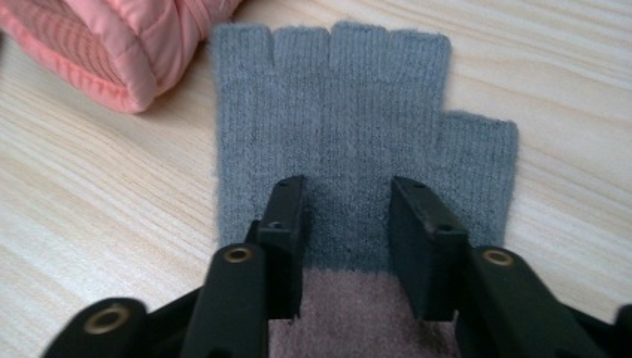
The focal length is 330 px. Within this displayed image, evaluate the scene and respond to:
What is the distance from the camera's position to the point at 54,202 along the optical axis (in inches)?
4.88

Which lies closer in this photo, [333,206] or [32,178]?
[333,206]

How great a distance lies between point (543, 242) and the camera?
11.0 centimetres

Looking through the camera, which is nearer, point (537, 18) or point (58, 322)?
point (58, 322)

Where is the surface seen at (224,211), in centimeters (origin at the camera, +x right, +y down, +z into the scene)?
(-3.3, 1.2, 11.9)

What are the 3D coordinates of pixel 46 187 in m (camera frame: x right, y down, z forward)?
(-0.105, 0.003, 0.126)

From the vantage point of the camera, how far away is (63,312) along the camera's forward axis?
0.364ft

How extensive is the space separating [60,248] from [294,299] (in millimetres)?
100

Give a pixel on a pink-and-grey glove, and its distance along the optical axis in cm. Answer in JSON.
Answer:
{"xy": [127, 45], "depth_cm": 9.5}

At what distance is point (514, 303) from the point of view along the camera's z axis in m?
0.053

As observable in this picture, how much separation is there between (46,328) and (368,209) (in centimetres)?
11.6

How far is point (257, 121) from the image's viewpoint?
110mm

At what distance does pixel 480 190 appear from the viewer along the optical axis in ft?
0.322

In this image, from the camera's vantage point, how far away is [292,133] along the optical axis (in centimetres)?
10.7

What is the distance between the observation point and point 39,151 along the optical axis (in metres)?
0.131

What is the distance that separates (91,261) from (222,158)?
60 mm

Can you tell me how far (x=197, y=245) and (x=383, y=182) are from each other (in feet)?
0.227
